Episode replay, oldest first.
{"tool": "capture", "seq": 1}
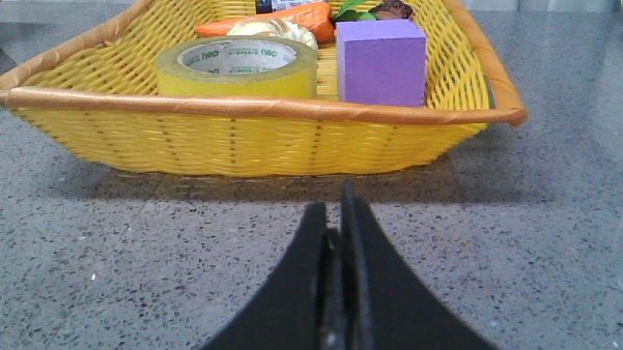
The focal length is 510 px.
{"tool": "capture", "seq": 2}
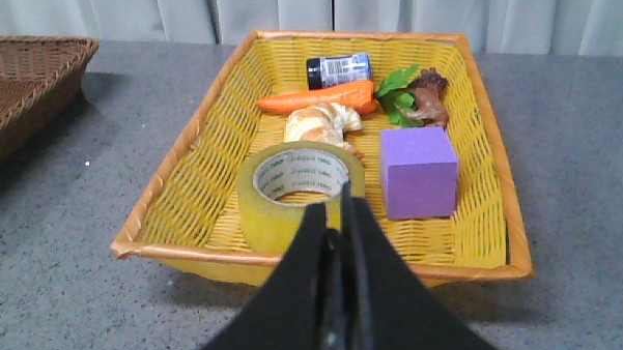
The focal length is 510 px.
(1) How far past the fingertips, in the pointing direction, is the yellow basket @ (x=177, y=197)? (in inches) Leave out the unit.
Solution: 11.0
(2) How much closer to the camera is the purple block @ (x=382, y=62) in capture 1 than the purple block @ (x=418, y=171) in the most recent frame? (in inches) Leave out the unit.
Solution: 2.7
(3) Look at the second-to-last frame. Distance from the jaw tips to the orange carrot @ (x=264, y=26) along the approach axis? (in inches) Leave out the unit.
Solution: 13.6
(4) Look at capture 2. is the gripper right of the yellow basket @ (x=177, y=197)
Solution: yes
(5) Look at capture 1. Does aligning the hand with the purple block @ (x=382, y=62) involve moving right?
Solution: yes
